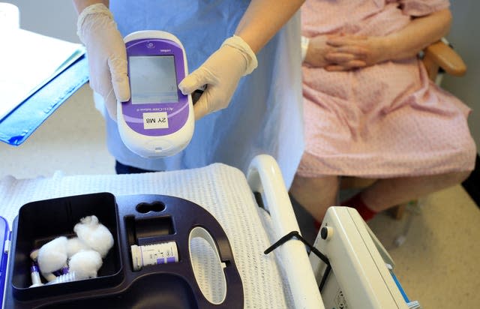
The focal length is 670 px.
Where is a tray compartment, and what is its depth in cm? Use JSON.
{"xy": [56, 226], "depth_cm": 85.0}
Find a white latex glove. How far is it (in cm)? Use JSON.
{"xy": [105, 55], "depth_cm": 92.9}
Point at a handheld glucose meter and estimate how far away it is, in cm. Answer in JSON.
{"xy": [156, 96], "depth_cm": 87.7}
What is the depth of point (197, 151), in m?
1.249
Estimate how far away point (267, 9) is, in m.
1.010
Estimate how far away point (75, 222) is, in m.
0.856
